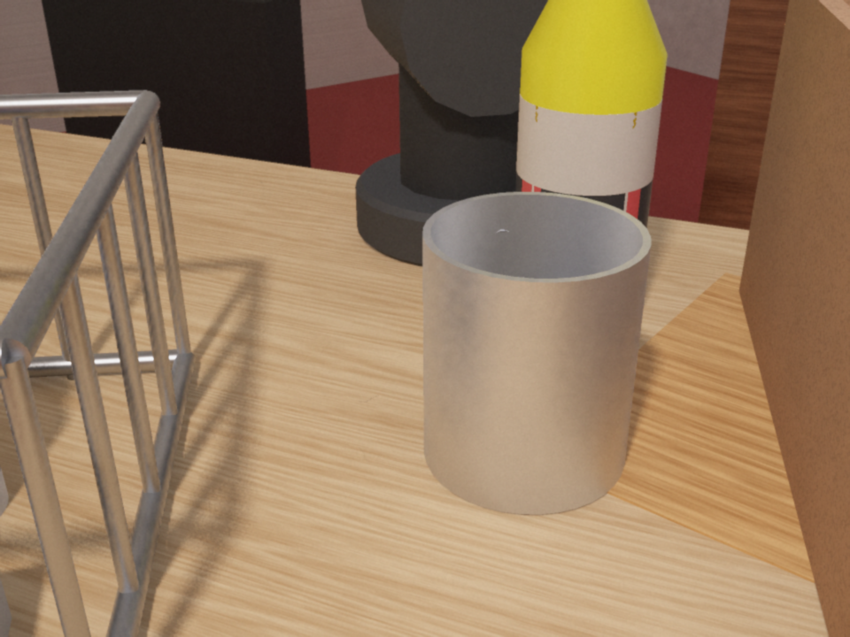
the mug at 530,348 camera distance = 33.3 centimetres.
point 415,349 camera distance = 48.3 centimetres.
point 11,165 camera distance = 73.3 centimetres.
point 122,4 camera distance = 211.8 centimetres.
point 469,132 camera distance = 55.0 centimetres.
point 676,467 camera distance = 39.5 centimetres.
point 450,372 depth estimate = 35.6 centimetres.
